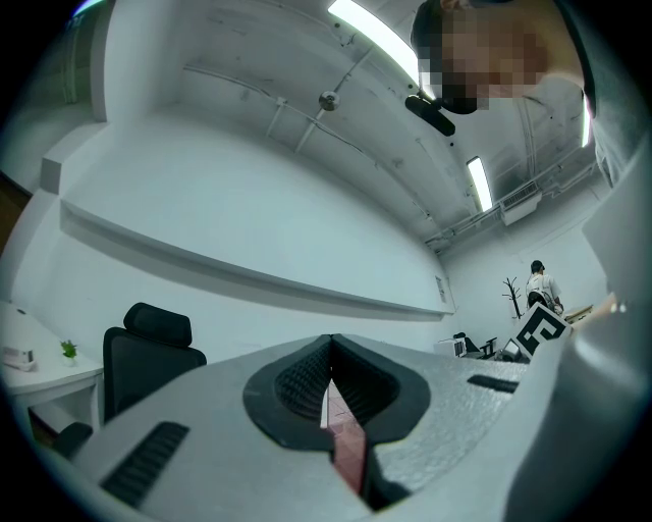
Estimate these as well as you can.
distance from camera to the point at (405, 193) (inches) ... 81.7
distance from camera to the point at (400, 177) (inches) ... 87.3
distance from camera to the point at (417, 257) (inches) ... 101.4
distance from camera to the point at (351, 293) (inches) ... 50.1
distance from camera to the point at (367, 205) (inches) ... 85.6
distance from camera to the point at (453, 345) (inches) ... 59.3
